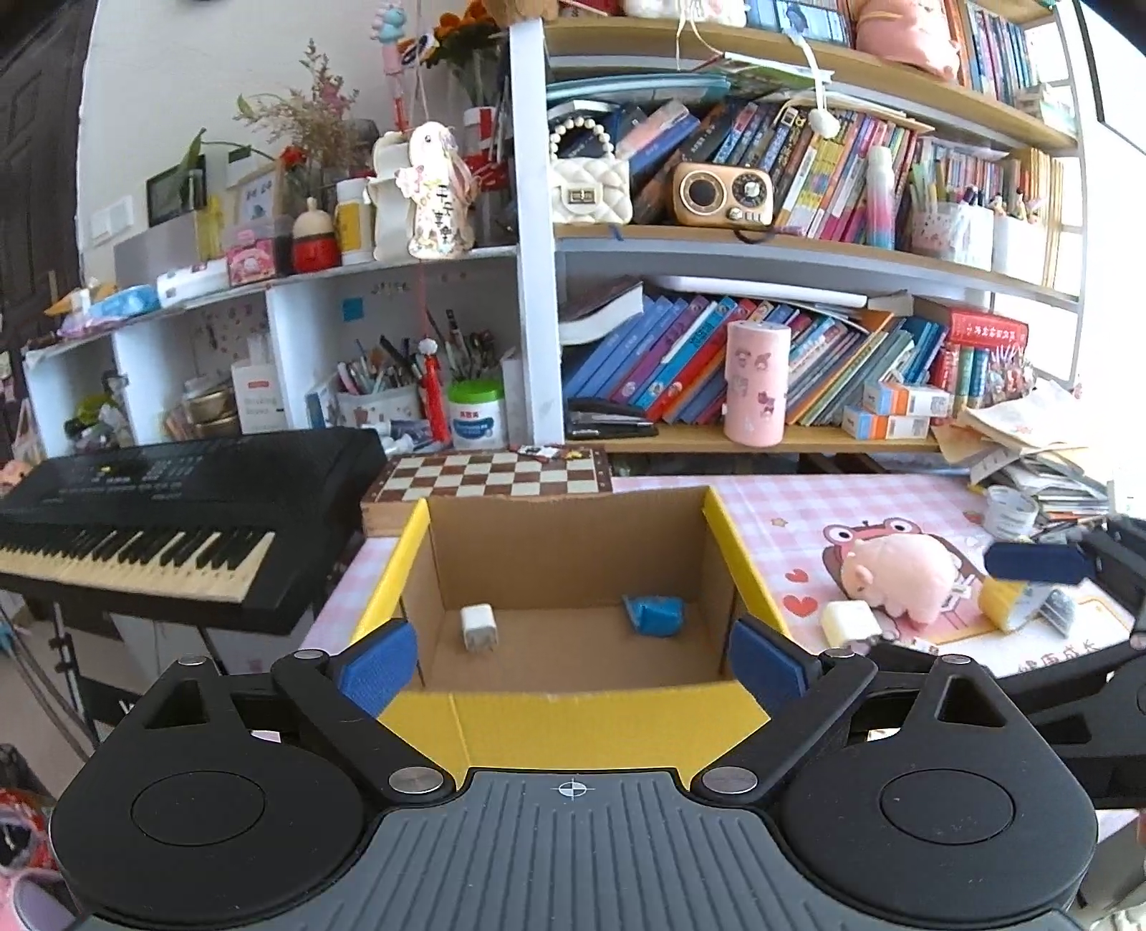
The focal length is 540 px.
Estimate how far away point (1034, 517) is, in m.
0.502
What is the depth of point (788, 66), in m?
0.446
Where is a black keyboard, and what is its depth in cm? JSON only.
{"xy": [165, 515], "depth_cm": 57.9}
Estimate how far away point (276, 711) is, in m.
0.079
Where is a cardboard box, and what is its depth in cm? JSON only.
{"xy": [745, 573], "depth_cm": 32.4}
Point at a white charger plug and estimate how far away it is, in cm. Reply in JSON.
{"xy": [478, 627], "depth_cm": 41.1}
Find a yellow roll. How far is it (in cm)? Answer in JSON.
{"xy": [1003, 602], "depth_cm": 36.7}
